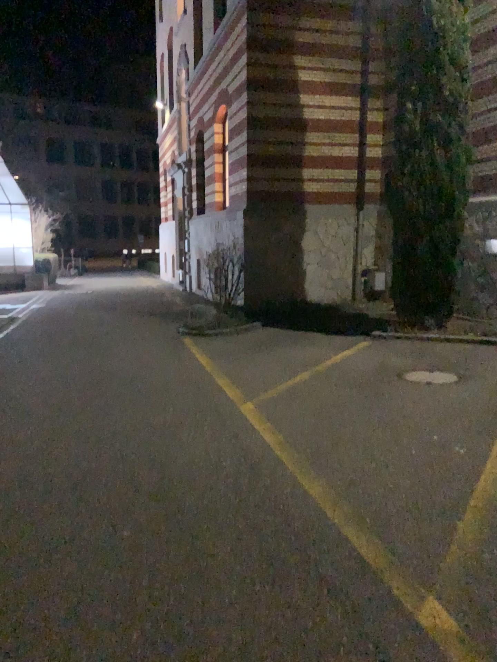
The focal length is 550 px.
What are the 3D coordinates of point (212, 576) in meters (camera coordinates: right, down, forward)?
(-0.16, 1.19, 2.58)

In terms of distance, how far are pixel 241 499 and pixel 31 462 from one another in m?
1.66

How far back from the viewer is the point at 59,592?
2.50 meters

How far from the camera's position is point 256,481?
363 centimetres

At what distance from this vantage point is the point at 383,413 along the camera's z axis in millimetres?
4918

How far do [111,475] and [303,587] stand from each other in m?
1.74

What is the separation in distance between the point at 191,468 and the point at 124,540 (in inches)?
38.6

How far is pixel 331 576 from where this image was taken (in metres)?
2.56

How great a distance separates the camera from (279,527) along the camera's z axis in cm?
303

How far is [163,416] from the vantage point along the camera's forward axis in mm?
4965

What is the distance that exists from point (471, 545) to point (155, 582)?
1.57 metres

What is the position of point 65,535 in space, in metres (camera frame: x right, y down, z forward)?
(-0.99, 1.15, 2.99)

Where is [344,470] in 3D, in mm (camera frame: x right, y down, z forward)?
(659, 1001, 3754)

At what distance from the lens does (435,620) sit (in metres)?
2.23

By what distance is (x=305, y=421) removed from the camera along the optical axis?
4.78 meters

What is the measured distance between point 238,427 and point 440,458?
64.6 inches

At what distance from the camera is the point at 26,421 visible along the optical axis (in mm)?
4898
